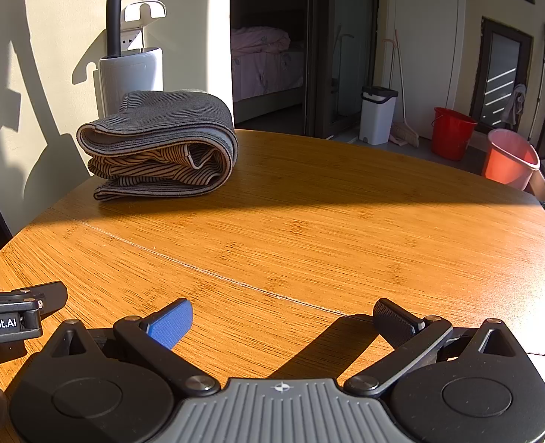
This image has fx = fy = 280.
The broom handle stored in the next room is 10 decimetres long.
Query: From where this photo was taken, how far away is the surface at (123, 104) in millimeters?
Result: 309 mm
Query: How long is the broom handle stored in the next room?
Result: 10 decimetres
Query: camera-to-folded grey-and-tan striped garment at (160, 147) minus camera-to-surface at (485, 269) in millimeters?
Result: 55 mm
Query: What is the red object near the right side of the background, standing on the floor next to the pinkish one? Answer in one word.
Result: Bucket
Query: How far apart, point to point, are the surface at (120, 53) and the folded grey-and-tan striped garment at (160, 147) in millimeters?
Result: 324 mm
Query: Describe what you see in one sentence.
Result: A folded striped cloth lies on a sunlit wooden surface in front of your black gripper fingers, with buckets and a bed in the background.
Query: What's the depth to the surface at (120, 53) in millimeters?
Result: 367 mm
